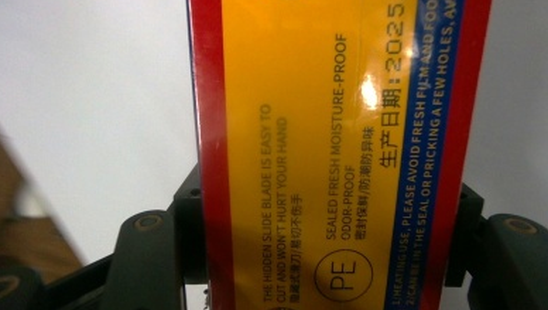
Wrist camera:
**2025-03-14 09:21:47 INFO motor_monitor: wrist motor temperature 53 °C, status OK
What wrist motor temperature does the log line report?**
The log line reports a wrist motor temperature of 53 °C.

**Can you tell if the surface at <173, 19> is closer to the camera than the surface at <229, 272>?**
no

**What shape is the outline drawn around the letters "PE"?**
The outline around the letters is a circle.

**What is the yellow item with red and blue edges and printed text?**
A box of plastic food wrap

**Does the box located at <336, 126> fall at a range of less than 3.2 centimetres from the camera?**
no

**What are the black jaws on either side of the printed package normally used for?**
Gripping and holding objects

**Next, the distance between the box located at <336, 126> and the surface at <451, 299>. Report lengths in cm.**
11 centimetres

